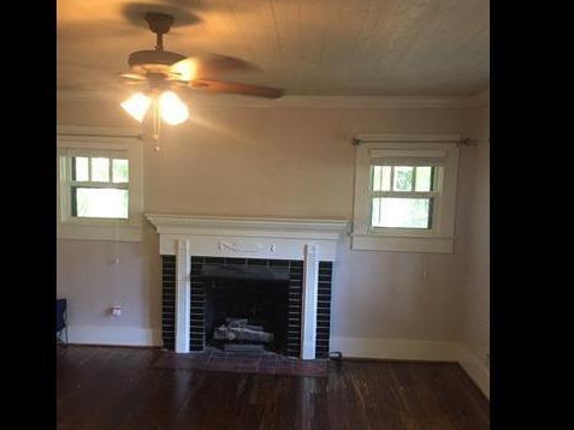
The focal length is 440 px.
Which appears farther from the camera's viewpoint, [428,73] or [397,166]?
[397,166]

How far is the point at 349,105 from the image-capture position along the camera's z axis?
3965 mm

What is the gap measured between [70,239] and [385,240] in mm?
2976

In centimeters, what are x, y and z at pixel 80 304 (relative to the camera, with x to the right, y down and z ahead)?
(-201, 87, 417)

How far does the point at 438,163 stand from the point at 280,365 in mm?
2264

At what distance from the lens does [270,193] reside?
4.08 meters

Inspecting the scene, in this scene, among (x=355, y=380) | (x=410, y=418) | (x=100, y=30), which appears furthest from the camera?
(x=355, y=380)

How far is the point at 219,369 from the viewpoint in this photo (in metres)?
3.71

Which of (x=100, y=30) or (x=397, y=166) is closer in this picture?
(x=100, y=30)

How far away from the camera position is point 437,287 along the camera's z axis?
4.05 m

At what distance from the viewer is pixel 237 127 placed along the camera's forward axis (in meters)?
4.07

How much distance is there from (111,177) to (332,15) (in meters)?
2.83

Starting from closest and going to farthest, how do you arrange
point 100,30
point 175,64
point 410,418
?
point 175,64, point 100,30, point 410,418

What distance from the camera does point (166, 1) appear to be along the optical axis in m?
1.98

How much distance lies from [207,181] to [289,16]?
2209 mm

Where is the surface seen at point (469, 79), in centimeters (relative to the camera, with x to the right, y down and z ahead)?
(132, -97, 326)

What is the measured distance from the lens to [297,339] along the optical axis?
13.2ft

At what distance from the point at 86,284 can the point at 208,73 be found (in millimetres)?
2383

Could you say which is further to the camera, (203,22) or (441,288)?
(441,288)

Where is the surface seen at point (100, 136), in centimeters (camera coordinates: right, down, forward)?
(-173, -73, 406)

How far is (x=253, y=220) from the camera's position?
3931mm

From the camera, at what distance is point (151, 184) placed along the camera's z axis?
162 inches

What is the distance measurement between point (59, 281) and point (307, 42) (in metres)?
3.38
